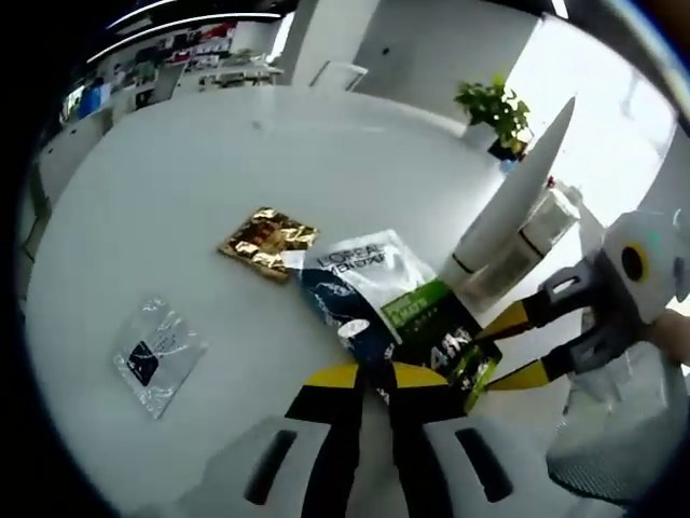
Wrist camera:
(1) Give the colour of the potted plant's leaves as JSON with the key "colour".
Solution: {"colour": "green"}
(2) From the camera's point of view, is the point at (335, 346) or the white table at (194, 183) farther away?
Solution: white table at (194, 183)
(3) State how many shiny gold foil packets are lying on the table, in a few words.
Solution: Just one gold packet
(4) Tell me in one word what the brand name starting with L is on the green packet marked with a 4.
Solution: Silver-and-blue
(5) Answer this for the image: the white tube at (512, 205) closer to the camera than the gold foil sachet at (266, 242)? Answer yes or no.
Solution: yes
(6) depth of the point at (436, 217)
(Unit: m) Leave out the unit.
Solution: 0.267
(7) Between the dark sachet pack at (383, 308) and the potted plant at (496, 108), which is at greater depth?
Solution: potted plant
